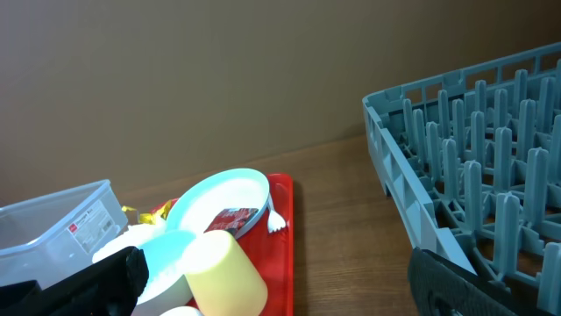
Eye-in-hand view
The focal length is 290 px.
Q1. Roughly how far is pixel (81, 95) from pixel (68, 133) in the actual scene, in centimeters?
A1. About 11.5 centimeters apart.

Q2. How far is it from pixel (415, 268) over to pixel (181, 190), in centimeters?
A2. About 61.1 centimeters.

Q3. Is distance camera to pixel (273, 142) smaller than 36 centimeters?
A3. No.

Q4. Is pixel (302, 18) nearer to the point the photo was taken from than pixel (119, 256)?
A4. No.

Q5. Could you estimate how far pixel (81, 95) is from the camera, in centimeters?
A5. Looks like 63.6 centimeters.

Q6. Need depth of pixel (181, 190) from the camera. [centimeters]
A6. Maybe 64.4 centimeters.

